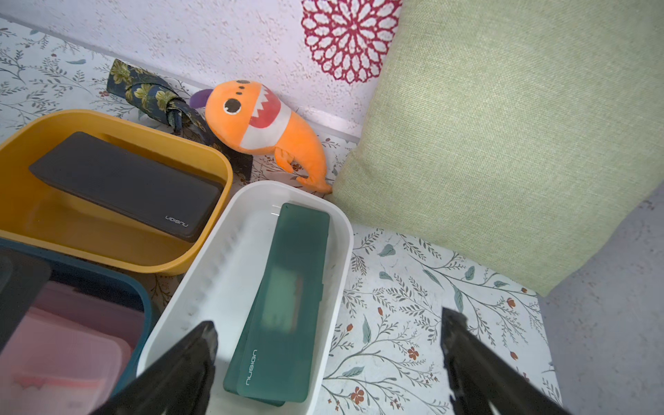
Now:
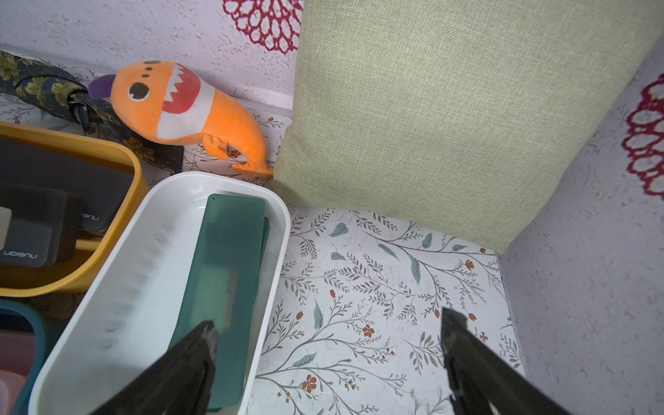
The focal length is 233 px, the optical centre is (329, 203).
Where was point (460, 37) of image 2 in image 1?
[538, 95]
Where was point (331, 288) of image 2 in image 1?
[379, 306]
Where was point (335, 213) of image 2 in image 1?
[384, 234]
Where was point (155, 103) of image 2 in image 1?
[244, 118]
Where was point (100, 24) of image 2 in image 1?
[194, 43]
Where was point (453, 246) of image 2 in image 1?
[495, 282]
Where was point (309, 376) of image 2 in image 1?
[357, 388]
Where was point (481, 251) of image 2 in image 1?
[523, 291]
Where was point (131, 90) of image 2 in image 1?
[226, 104]
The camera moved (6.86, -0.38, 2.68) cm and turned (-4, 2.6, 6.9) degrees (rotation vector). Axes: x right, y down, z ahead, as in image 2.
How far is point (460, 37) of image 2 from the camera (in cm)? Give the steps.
In image 1: (538, 95)
Lens distortion: small, but non-square pixels can throw off triangulation
Depth by eye ~ 21.1 cm
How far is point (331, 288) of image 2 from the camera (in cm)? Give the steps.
In image 1: (379, 306)
Lens distortion: small, but non-square pixels can throw off triangulation
Depth by eye ~ 32.1 cm
